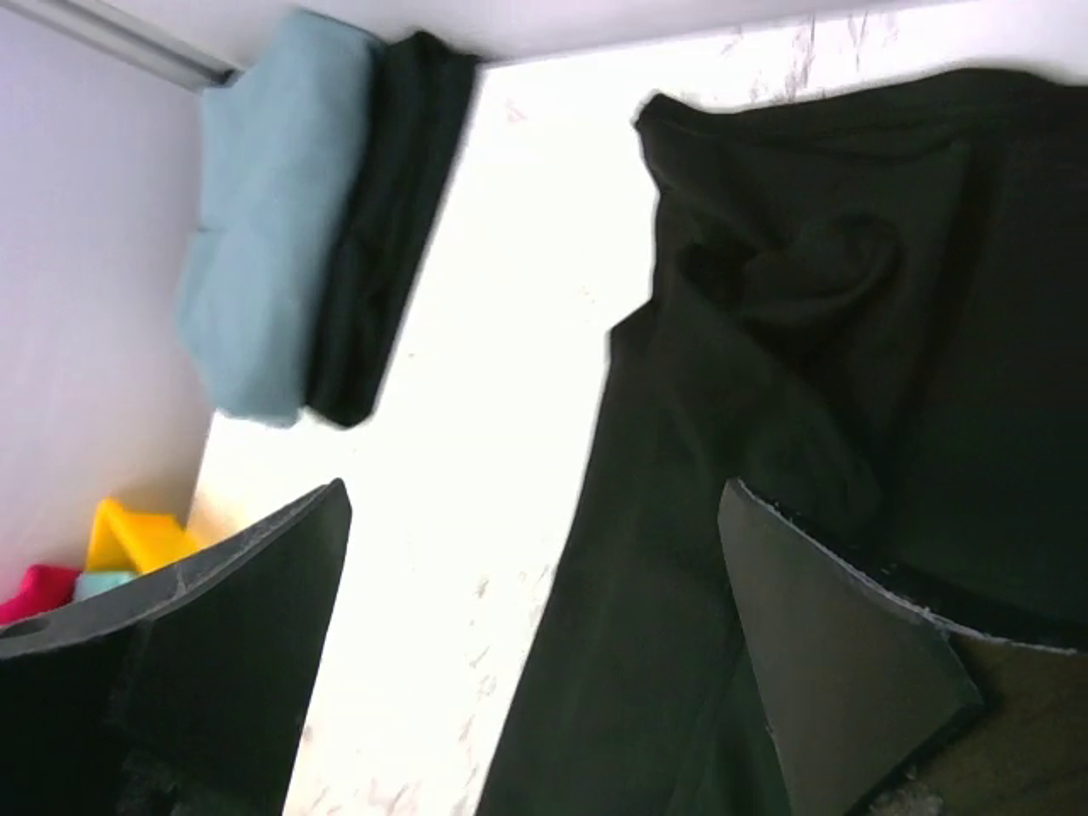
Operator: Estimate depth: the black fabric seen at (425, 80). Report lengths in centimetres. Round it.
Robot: Its depth is about 38cm.
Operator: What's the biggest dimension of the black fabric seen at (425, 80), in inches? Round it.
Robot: Somewhere around 9in.
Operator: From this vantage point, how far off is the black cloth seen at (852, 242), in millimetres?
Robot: Around 201mm.
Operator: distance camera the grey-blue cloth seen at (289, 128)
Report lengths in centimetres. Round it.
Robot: Its depth is about 41cm.
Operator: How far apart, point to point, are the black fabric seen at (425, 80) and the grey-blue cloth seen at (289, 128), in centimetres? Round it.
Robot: It comes to 9cm.
